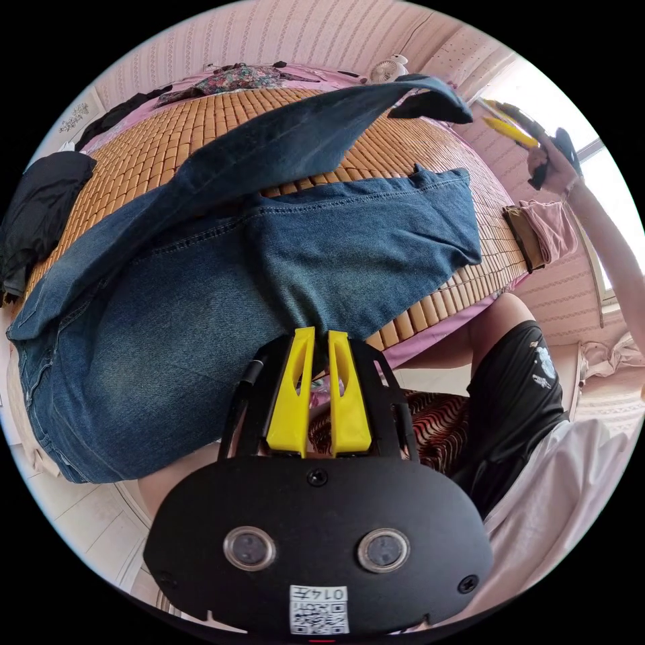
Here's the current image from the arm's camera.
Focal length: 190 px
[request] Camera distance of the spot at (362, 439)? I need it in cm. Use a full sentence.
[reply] The distance from the camera to the spot at (362, 439) is 6.3cm.
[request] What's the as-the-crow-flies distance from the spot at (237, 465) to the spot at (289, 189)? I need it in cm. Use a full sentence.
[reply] Taking depth into account, the spot at (237, 465) and the spot at (289, 189) are 29.8cm apart.
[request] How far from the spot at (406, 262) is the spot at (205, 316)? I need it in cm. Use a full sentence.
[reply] From the spot at (205, 316) to the spot at (406, 262) it is 23.9cm.
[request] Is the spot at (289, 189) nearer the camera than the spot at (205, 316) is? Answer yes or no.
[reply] no
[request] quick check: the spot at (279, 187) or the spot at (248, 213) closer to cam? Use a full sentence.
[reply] Of the spot at (279, 187) and the spot at (248, 213), the one in front from the camera's view is the spot at (248, 213).
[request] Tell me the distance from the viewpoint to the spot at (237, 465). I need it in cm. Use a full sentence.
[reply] The distance between the lens and the spot at (237, 465) is 4.6cm.
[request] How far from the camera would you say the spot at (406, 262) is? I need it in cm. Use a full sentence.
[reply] The distance from the camera to the spot at (406, 262) is 22.2cm.
